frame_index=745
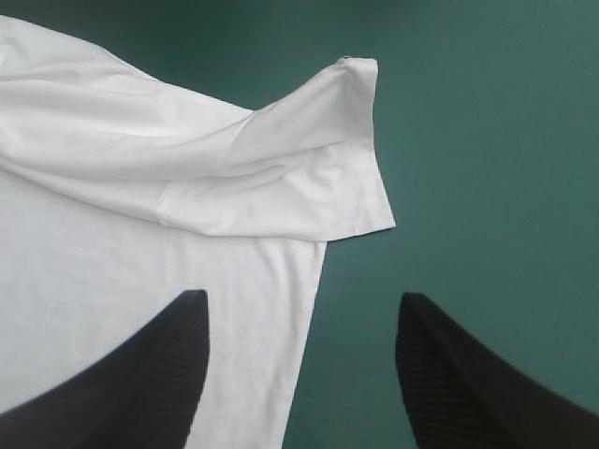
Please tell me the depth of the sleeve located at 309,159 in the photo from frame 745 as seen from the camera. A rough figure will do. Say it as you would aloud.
Forty centimetres.
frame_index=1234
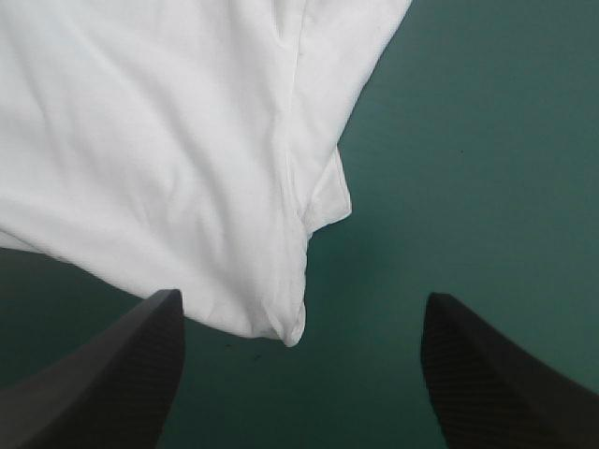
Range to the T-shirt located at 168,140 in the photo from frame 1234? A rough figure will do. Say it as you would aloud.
Twenty-seven centimetres.
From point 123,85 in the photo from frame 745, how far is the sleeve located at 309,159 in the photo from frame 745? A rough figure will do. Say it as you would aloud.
Eighteen centimetres.
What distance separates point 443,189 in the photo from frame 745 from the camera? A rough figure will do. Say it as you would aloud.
Forty-one centimetres.
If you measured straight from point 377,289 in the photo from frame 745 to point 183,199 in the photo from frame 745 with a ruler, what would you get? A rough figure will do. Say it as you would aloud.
Eighteen centimetres.
